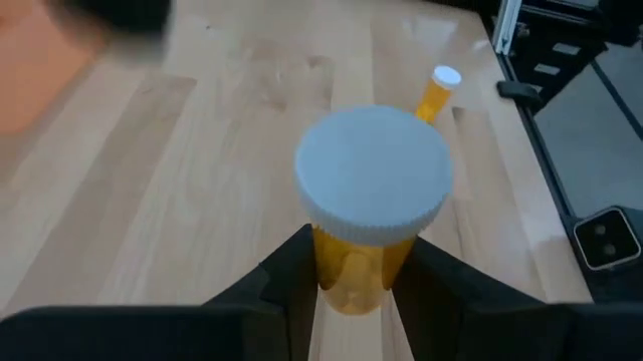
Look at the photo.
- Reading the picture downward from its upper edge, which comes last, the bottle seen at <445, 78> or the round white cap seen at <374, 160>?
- The round white cap.
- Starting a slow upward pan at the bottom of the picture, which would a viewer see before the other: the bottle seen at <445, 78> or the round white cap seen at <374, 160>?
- The round white cap.
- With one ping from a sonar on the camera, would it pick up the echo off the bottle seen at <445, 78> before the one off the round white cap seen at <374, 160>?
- No.
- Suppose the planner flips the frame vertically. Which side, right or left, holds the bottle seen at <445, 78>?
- Right.
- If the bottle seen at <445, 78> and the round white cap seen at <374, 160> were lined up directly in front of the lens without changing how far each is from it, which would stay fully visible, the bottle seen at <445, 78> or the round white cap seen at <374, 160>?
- The round white cap.
